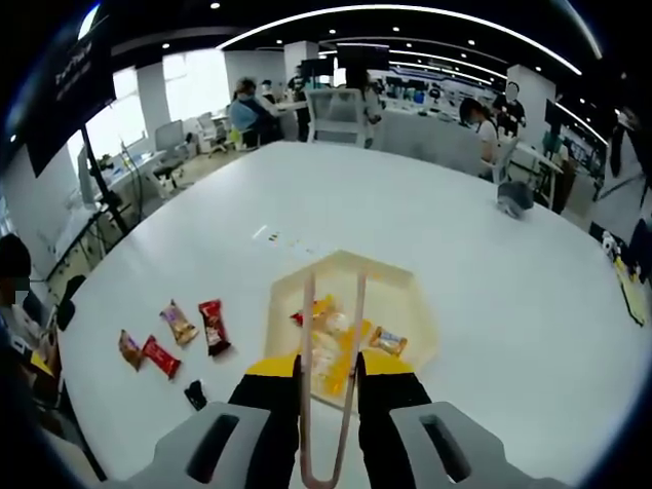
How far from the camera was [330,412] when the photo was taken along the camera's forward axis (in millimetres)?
181

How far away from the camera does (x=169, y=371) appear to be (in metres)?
0.193

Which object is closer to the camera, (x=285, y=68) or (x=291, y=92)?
(x=291, y=92)

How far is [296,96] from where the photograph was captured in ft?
11.302

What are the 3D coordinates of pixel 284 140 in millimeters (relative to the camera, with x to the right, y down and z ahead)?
(-440, -1117, 2111)

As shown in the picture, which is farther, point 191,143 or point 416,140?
point 191,143

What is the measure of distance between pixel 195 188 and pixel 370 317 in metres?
0.682

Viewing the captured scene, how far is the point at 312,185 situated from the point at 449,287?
0.412m

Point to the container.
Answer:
(351, 316)

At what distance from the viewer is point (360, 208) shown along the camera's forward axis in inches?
18.37

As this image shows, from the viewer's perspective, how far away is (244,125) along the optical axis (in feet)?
6.486

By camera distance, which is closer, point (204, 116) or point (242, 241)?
point (242, 241)

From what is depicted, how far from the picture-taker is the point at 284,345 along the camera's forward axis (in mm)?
239

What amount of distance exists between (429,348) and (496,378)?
0.115m

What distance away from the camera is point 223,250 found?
0.384 m

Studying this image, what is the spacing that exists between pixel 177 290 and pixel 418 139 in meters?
0.951

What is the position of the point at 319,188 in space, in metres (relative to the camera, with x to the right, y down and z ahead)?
(-0.016, -0.144, 0.547)

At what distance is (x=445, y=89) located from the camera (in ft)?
12.410
